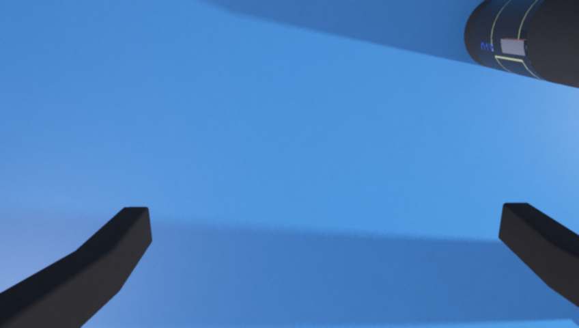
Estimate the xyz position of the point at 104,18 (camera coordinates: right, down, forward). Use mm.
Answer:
(-113, -89, 262)

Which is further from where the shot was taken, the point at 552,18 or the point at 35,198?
the point at 35,198

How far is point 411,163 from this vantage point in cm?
28.2

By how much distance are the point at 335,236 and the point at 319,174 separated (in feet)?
0.156

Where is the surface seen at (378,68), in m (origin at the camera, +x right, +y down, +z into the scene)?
(0.055, -0.059, 0.264)

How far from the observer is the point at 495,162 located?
0.280 meters

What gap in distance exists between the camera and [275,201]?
29.4 centimetres

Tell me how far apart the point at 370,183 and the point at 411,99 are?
0.061 m

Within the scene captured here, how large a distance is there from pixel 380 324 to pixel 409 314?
0.022m

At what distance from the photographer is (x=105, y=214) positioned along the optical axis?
303 millimetres

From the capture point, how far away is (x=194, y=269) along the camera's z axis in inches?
12.33

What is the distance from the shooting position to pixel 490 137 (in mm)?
275

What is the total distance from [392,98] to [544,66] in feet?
0.333

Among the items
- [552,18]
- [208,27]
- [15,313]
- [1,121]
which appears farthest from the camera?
[1,121]

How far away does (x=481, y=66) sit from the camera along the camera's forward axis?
26.2 cm

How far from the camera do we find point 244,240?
0.998 ft

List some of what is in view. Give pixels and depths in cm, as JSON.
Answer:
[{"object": "bottle", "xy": [527, 38], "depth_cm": 18.2}]
